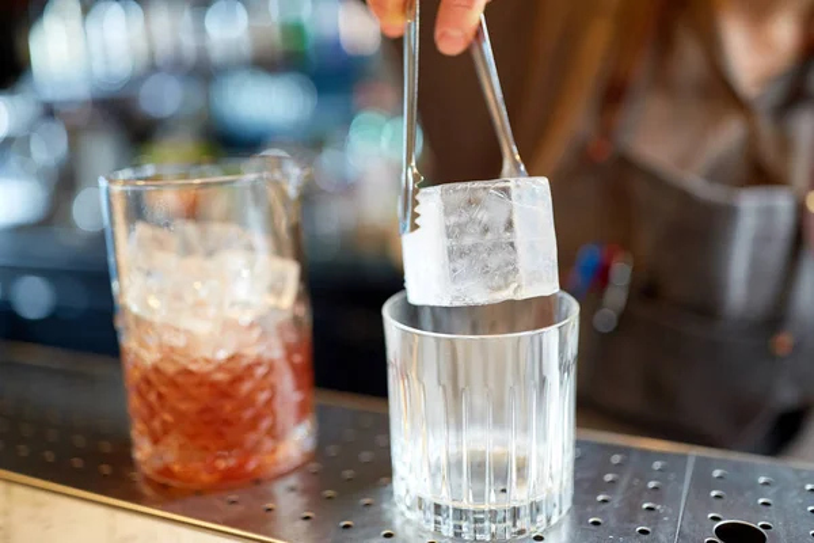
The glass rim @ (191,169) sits 60.1 cm from the camera.
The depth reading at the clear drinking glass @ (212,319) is 53.2 cm.
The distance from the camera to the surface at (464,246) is 48.0 cm.
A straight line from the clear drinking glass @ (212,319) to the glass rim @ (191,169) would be 10.1 cm long.
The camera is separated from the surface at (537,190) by 48.0 cm.
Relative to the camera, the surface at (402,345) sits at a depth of 49.4 cm.
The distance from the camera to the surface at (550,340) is 48.3 cm.
